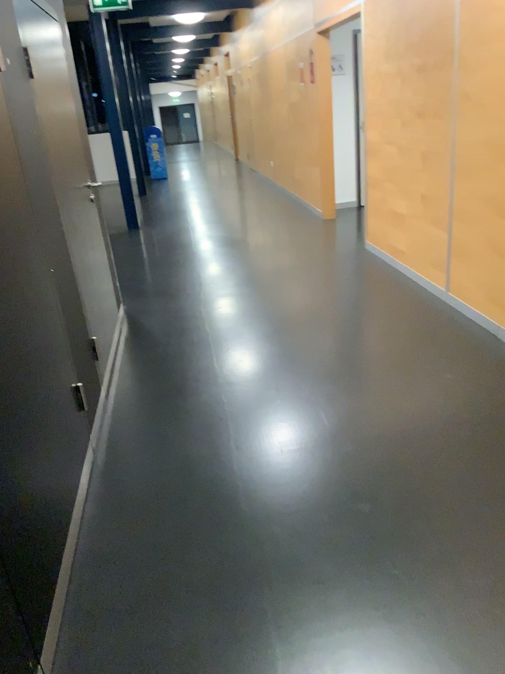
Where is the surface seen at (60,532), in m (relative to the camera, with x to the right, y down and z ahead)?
(-0.62, 0.66, 1.82)

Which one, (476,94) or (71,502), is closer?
(71,502)

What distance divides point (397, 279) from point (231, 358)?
176 cm

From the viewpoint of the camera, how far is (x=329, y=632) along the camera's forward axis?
61.9 inches

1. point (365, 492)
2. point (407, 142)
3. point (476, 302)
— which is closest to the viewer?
point (365, 492)

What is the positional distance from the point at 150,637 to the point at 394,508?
936 millimetres

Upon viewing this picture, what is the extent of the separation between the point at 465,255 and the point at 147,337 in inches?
83.5

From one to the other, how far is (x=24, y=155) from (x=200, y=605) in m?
1.65

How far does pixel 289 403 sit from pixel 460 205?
1692 mm

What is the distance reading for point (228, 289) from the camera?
4.50m

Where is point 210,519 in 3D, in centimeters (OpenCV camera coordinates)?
(-15, 70, 206)

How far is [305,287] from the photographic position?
14.4ft

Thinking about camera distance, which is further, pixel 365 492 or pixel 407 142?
pixel 407 142

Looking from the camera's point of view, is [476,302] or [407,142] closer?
[476,302]

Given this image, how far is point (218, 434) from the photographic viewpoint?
2.58 m

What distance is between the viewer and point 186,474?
233 cm

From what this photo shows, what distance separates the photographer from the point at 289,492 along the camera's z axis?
215cm

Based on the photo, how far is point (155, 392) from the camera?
302 centimetres

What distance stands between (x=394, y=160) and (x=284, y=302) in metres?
1.45

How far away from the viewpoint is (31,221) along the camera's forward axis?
2.00 meters

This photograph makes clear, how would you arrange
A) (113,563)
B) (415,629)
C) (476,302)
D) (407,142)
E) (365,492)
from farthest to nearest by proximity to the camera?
(407,142) > (476,302) > (365,492) > (113,563) > (415,629)

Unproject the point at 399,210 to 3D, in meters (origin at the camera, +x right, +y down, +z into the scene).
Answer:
(1.17, -0.94, 4.38)

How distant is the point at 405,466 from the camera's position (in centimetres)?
223
